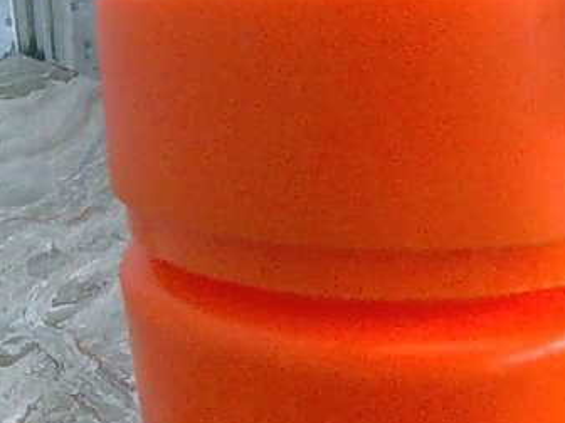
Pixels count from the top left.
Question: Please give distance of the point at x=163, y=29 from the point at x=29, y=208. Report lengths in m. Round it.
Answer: 0.53 m.

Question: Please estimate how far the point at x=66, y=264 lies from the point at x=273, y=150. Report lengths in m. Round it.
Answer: 0.49 m.

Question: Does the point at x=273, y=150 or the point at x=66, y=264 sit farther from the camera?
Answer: The point at x=66, y=264.

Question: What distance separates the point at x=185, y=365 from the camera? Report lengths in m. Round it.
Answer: 0.05 m.

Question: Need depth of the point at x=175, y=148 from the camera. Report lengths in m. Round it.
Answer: 0.05 m.

